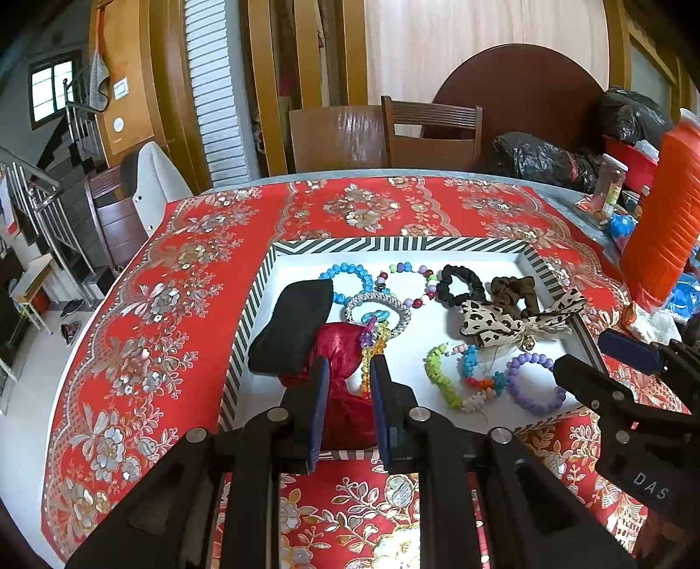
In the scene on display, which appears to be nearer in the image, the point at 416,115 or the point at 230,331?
the point at 230,331

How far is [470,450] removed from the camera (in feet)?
0.197

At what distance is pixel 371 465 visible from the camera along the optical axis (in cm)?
16.7

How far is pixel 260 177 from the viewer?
1.180 m

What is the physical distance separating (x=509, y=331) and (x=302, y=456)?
0.225 metres

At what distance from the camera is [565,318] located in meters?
0.212

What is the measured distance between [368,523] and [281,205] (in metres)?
0.485

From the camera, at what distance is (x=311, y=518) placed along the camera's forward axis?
0.451 feet

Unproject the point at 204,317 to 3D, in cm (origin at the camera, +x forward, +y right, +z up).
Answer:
(27.7, -16.7, -2.7)

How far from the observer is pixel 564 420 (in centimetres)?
16.6

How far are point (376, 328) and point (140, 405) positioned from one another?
25.3cm

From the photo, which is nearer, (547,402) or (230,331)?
(547,402)

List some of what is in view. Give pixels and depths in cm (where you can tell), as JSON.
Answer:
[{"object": "black fabric bow", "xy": [294, 329], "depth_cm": 21.6}, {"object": "red satin bow", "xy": [346, 350], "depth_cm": 20.9}, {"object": "red floral cloth", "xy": [174, 306], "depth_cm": 29.2}, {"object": "purple bead bracelet", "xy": [534, 404]}]

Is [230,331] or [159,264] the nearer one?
[230,331]

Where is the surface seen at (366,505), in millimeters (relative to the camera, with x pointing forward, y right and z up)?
(144, 11, -147)

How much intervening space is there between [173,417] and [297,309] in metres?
0.159

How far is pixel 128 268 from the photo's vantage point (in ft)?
1.197

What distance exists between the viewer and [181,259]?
0.367 m
